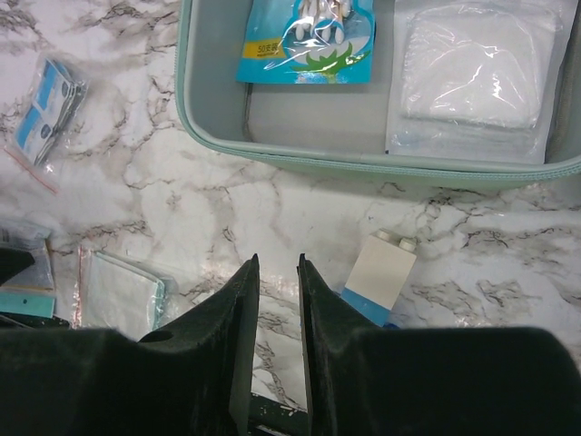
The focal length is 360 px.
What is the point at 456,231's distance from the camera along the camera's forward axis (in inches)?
9.25

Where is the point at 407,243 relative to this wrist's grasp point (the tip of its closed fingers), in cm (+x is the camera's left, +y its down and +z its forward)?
(-7.6, -0.5, 7.0)

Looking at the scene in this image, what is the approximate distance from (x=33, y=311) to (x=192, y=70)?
322 millimetres

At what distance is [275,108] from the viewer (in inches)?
10.62

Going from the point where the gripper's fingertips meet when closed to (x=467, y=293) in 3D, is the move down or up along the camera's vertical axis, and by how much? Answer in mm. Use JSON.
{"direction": "down", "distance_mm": 29}

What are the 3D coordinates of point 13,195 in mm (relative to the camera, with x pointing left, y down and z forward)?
(304, -26, 383)

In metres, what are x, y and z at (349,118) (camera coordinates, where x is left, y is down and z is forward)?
(-0.039, -0.071, 0.249)

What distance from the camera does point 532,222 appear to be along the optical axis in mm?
220

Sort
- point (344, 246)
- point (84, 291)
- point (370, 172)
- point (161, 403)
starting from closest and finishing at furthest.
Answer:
point (161, 403)
point (370, 172)
point (344, 246)
point (84, 291)

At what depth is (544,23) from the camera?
0.193 m

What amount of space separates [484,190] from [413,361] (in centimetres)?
22.9

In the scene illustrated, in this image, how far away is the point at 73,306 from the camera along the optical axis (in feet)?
1.167

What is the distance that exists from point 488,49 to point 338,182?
0.398 feet

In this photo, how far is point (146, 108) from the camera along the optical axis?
31.9 cm

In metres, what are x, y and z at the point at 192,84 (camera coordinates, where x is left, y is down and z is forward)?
(0.059, -0.080, 0.210)

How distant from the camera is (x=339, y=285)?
10.34 inches

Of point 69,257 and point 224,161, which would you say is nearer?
point 224,161

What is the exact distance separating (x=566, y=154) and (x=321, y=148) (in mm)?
145

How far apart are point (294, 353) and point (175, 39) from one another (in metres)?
0.282

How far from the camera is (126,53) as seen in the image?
32.6 cm

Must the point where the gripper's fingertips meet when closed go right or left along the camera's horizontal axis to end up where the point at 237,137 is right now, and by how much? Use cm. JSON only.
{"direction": "left", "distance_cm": 3.5}

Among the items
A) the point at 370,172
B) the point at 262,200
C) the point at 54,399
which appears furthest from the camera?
the point at 262,200

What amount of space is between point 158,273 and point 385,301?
203mm

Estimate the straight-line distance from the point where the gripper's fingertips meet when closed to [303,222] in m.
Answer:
0.124

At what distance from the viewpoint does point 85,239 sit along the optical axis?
0.348m

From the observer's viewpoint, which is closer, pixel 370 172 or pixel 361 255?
pixel 370 172

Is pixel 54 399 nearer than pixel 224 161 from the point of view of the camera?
Yes
